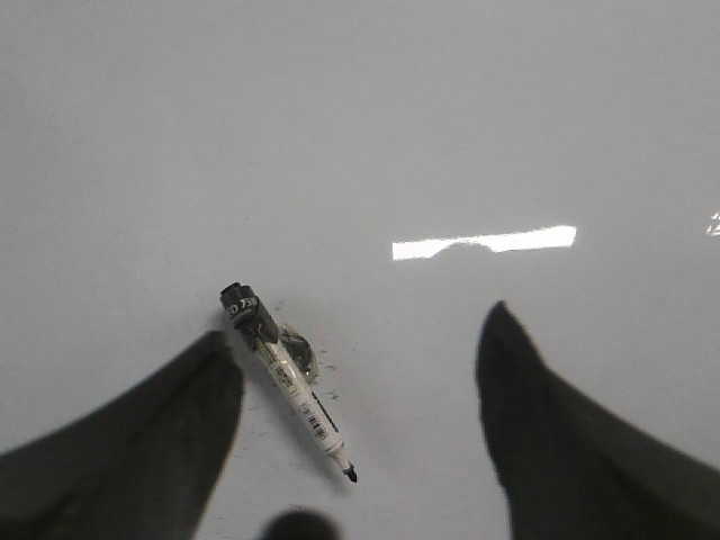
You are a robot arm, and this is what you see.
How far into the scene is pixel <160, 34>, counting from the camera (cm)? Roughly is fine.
roughly 36 centimeters

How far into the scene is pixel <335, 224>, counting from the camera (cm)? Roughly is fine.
roughly 36 centimeters

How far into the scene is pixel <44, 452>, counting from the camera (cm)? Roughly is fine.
roughly 7 centimeters

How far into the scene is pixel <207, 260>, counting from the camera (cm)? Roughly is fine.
roughly 35 centimeters

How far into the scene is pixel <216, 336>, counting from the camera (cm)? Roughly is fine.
roughly 11 centimeters

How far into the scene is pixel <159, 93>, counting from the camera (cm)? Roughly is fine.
roughly 36 centimeters

